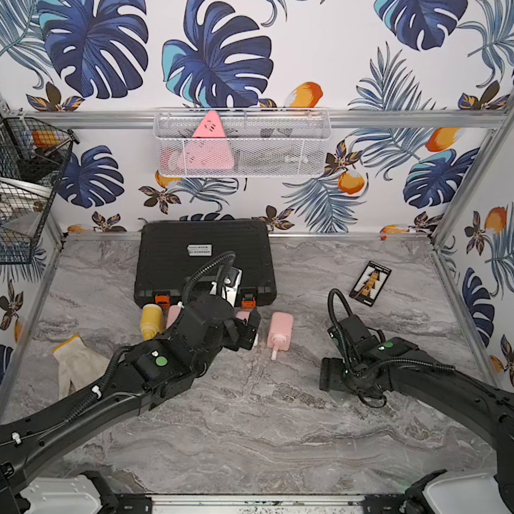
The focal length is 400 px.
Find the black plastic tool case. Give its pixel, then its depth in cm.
(168, 251), 110.9 cm
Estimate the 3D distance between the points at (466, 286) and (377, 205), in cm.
34.1
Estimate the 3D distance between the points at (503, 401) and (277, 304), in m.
0.640
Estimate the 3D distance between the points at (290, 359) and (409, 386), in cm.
40.8
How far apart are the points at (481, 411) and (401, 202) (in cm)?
82.8
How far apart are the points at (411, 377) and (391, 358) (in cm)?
4.3
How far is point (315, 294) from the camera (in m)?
1.107
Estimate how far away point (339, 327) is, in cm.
73.3
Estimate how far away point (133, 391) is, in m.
0.506
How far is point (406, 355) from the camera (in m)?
0.622
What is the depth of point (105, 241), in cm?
123.5
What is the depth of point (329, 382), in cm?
80.8
